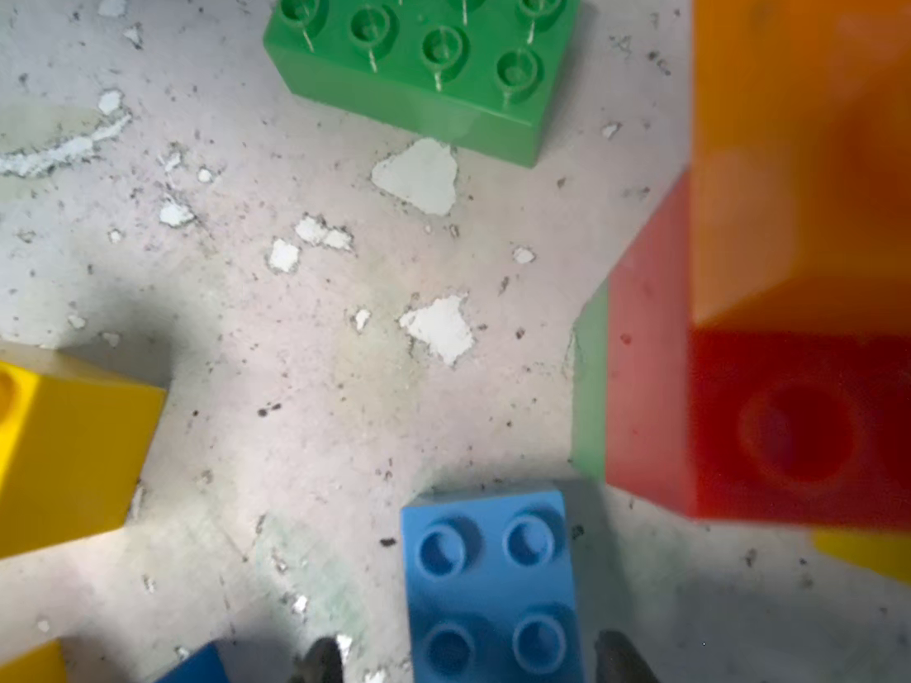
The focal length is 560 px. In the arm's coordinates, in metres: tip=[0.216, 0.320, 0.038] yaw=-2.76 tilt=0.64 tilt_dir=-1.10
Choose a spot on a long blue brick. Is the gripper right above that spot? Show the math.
Long blue brick: at (500, 642)
Where the gripper would land: (460, 652)
Error right in the image ≈ 0.007 m
Error up in the image ≈ 0.001 m
Image right, in the arm's axes = (cos(yaw), sin(yaw)) = (cos(-2.76), sin(-2.76)) = (-0.928, -0.372)
Image up, in the arm's axes = (-sin(yaw), cos(yaw)) = (0.372, -0.928)
Move = error right × image right + error up × image up = 0.007 × (-0.928, -0.372) + 0.001 × (0.372, -0.928) = (-0.006, -0.004) m
Target = tip + move = (0.216, 0.320) + (-0.006, -0.004) = (0.210, 0.316) m
Length of the move = √((-0.006)² + (-0.004)²) = 0.007 m
Lined up (within 0.02 m)? 0.007 < 0.02, so yes
